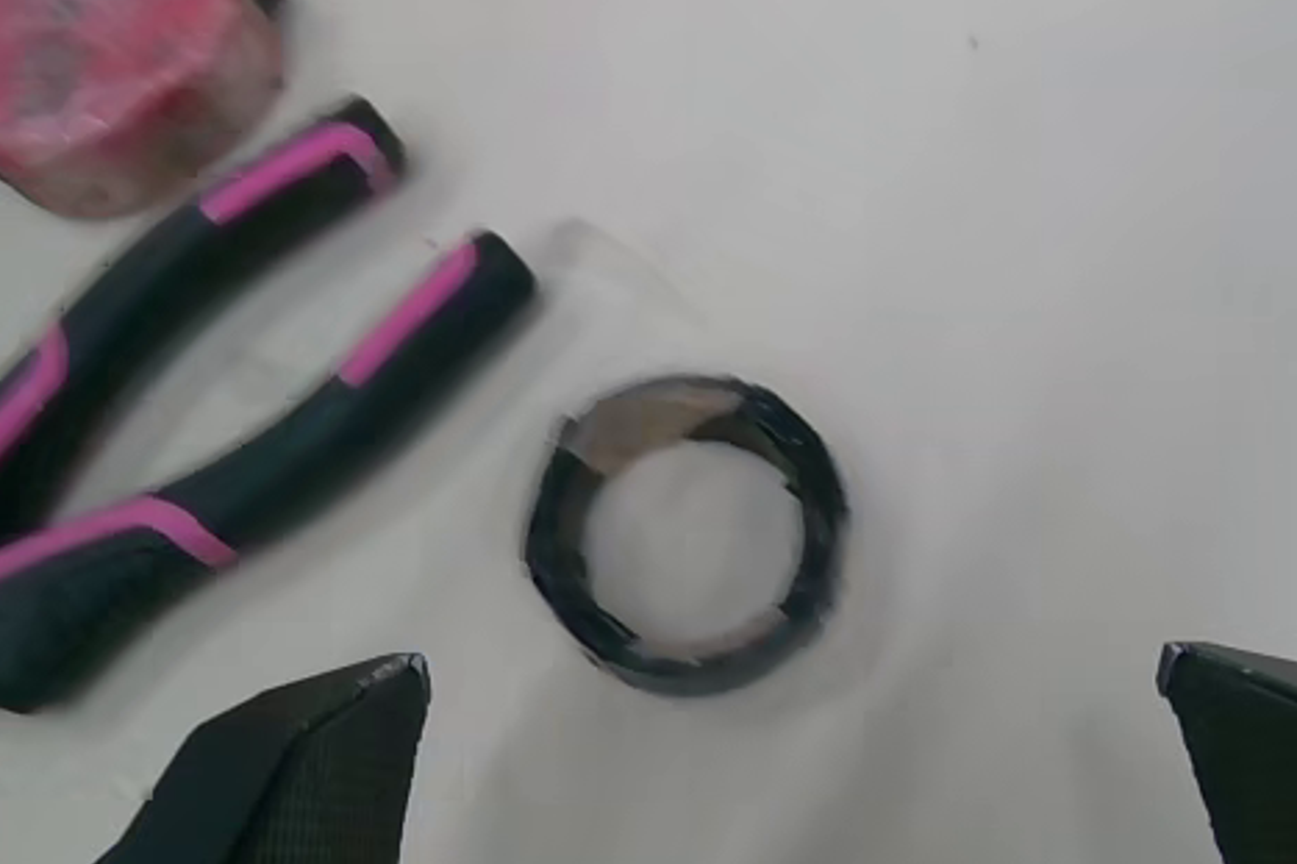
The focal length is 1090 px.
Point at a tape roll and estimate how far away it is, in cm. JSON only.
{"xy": [551, 545], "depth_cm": 14.4}
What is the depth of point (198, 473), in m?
0.154
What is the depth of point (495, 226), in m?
0.179
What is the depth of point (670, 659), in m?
0.138
